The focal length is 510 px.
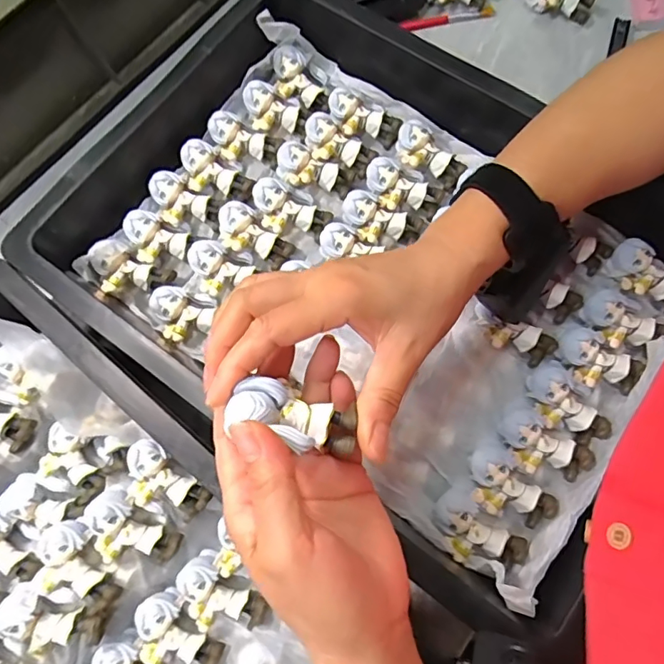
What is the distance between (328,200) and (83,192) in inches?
6.97

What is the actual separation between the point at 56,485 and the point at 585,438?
0.368 meters

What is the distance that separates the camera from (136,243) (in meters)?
0.403

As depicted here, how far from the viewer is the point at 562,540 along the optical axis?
285mm

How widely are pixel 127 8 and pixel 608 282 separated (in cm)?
45.7

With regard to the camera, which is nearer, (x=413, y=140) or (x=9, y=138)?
(x=413, y=140)

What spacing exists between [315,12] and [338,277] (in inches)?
10.79

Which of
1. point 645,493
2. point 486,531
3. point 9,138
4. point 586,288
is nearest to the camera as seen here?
point 645,493

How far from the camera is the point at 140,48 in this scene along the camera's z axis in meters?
0.483

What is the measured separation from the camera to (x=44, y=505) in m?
0.381

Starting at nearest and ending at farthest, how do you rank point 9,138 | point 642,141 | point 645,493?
point 645,493, point 642,141, point 9,138

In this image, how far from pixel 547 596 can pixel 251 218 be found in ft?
1.070

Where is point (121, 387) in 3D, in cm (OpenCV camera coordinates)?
(-12.5, 3.4, 33.0)

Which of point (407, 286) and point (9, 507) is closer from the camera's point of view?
point (407, 286)

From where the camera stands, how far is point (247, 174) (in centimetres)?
42.5

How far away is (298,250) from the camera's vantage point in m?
0.403

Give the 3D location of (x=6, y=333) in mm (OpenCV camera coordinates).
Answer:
(-209, 1, 365)

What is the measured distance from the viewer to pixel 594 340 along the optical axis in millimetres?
324

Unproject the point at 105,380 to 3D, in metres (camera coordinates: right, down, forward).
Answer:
(-0.135, 0.030, 0.332)

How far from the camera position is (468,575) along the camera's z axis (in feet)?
0.994

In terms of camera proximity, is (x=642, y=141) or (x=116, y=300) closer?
(x=642, y=141)

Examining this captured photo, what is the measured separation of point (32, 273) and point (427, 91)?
0.316 meters

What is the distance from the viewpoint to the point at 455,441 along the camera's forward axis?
345 mm
